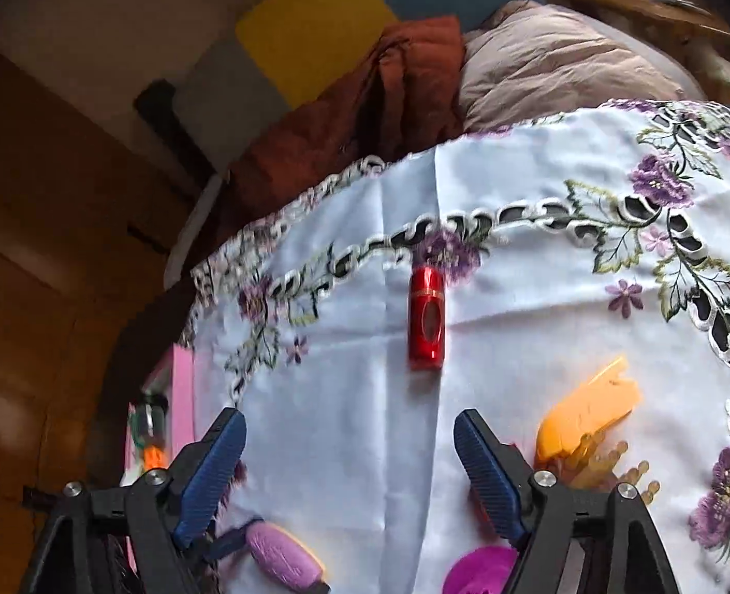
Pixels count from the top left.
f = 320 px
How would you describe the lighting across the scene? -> The lighting is uneven, with a bright tabletop and a much darker area on the left.
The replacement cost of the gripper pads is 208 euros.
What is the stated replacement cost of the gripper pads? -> 208 euros
Guess how far the spot at 350,312 is from the lens. I need it in cm. -> 27.1
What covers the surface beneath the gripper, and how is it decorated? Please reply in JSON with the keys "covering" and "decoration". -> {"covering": "white tablecloth", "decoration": "embroidered purple flowers and green leaves with cut-out edging"}
If I'm looking through this camera, how far away is the spot at 385,82 in cm? -> 44.3
How much distance separates the camera from the red capsule at 426,317 in cm? -> 20.9
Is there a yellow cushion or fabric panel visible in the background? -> Yes, a yellow panel is visible near the top of the photo.
Ranking the spot at 174,410 and the spot at 368,126 by distance from the camera, which comes out farther? -> spot at 368,126
